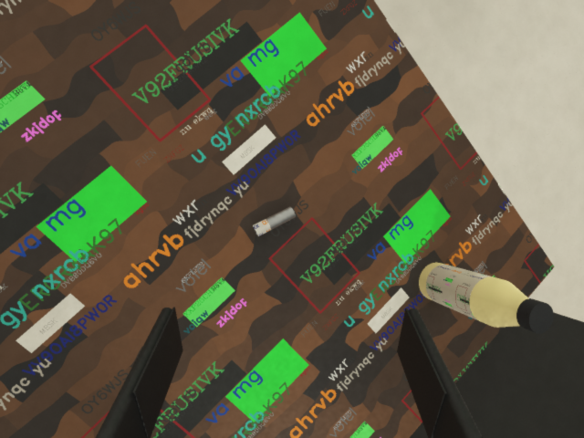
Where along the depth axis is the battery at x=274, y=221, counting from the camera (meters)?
0.38 meters
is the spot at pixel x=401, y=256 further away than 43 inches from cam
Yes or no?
no
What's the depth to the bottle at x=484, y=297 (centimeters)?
35 centimeters
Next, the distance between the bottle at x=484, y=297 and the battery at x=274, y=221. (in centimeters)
24 centimeters
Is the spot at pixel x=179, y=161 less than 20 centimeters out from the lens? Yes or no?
no
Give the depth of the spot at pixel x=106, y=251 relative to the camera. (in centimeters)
35 centimeters
